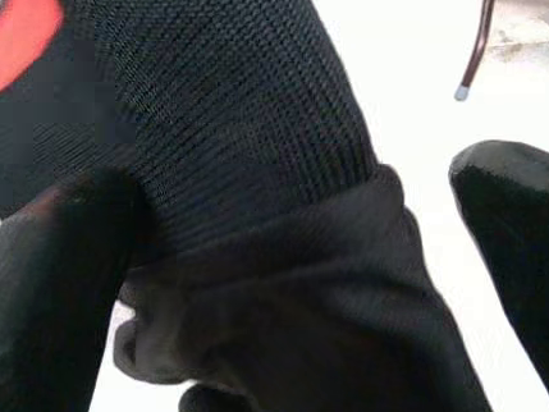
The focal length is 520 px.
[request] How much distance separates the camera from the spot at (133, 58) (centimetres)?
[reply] Approximately 9.3 centimetres
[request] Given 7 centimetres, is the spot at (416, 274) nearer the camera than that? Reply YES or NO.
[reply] NO
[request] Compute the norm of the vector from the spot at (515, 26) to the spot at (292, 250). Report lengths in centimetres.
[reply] Approximately 106.7 centimetres
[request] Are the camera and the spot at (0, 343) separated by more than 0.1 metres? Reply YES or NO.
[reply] NO
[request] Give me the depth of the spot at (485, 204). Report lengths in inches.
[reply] Approximately 3.7 inches
